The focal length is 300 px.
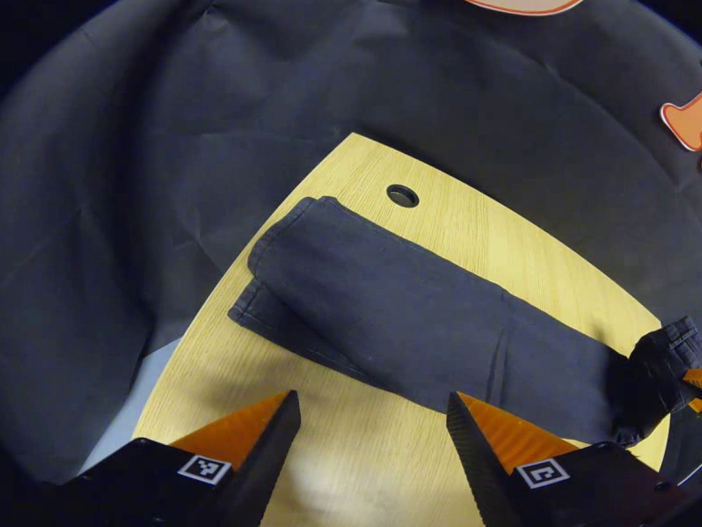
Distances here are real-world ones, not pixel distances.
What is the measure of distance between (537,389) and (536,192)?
327mm

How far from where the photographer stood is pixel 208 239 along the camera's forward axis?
54.8cm

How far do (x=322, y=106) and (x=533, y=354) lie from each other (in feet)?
1.548

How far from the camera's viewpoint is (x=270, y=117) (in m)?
0.399

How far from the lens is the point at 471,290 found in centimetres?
29.0

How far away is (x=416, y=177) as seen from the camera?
39.6 centimetres

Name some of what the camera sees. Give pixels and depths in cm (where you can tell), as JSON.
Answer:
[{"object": "jeans", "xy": [413, 319], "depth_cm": 25.4}, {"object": "bare desk", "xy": [376, 501]}]

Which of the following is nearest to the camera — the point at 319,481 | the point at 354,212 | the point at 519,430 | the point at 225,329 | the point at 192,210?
the point at 519,430

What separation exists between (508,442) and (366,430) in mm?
135

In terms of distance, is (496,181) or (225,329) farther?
(496,181)

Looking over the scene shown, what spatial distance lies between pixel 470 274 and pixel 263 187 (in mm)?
392

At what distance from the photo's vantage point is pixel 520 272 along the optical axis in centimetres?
35.6

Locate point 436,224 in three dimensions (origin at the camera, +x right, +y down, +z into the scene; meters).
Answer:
(0.106, -0.057, 0.353)

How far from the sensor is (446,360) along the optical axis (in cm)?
23.6

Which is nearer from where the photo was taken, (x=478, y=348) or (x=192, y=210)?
(x=478, y=348)

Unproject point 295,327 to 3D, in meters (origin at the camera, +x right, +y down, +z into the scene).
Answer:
(-0.045, 0.058, 0.227)

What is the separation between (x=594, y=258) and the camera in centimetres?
42.8

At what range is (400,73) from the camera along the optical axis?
1.013ft
